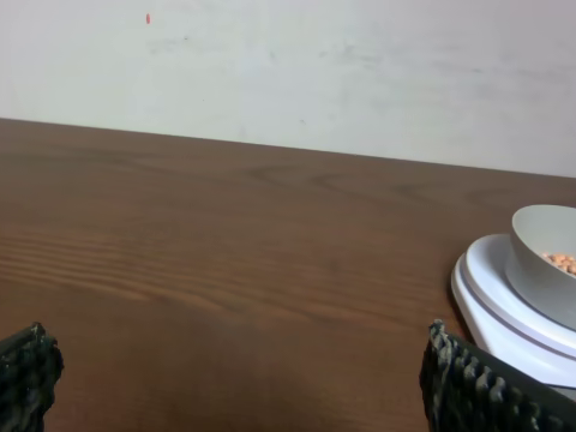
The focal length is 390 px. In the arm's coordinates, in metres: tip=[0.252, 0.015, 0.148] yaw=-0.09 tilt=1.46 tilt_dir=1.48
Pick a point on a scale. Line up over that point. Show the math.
Scale: pixel (573, 360)
Going straight down, the gripper lands: below the picture
Error right in the picture ≈ 0.238 m
Error up in the picture ≈ 0.113 m
Picture right, in the arm's axes = (cos(yaw), sin(yaw)) = (cos(-0.09), sin(-0.09)) = (0.996, -0.090)
Picture up, in the arm's axes = (-sin(yaw), cos(yaw)) = (0.090, 0.996)
Move = error right × picture right + error up × picture up = 0.238 × (0.996, -0.090) + 0.113 × (0.090, 0.996) = (0.247, 0.091) m
Goal = tip + move = (0.252, 0.015) + (0.247, 0.091) = (0.499, 0.106) m
Length of the move = √(0.247² + 0.091²) = 0.263 m
Already lined up (within 0.02 m)? 0.263 ≥ 0.02, so no
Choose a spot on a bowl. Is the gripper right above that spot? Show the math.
Bowl: pixel (555, 228)
Going straight down, the gripper lands: below the picture
Error right in the picture ≈ 0.269 m
Error up in the picture ≈ 0.211 m
Picture right, in the arm's axes = (cos(yaw), sin(yaw)) = (cos(-0.09), sin(-0.09)) = (0.996, -0.090)
Picture up, in the arm's axes = (-sin(yaw), cos(yaw)) = (0.090, 0.996)
Move = error right × picture right + error up × picture up = 0.269 × (0.996, -0.090) + 0.211 × (0.090, 0.996) = (0.287, 0.186) m
Goal = tip + move = (0.252, 0.015) + (0.287, 0.186) = (0.539, 0.201) m
Length of the move = √(0.287² + 0.186²) = 0.342 m
Lined up (within 0.02 m)? 0.342 ≥ 0.02, so no
